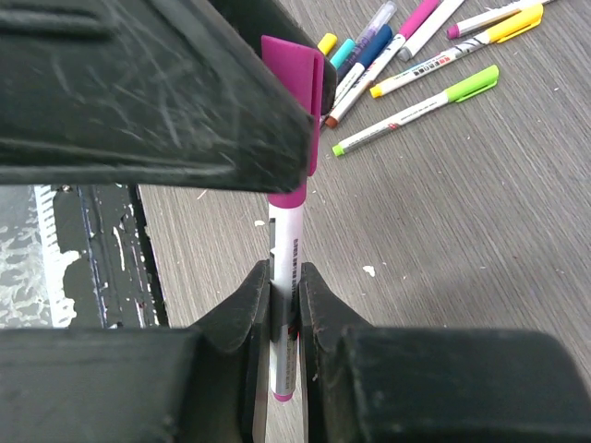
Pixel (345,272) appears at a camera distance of 11.7 in.
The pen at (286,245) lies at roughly 4.2 in from the camera.
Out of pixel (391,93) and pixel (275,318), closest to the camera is pixel (275,318).
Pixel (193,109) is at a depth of 2.3 in.
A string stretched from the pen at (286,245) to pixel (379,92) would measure 9.8 in.
